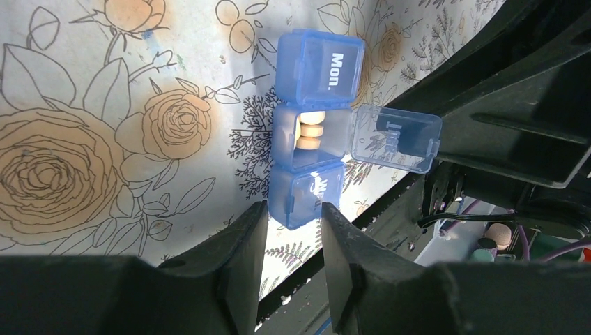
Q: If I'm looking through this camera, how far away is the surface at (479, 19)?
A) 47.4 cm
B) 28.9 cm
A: B) 28.9 cm
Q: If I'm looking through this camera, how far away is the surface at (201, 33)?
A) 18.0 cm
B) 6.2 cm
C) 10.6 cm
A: C) 10.6 cm
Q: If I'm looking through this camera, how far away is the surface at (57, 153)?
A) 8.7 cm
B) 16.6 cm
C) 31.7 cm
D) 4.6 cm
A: A) 8.7 cm
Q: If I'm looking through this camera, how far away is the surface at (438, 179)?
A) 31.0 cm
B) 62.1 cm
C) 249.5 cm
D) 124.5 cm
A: A) 31.0 cm
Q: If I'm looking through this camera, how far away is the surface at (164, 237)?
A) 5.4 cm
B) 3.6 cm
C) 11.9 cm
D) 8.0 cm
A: C) 11.9 cm
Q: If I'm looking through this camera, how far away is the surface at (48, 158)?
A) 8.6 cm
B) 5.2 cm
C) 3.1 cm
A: A) 8.6 cm
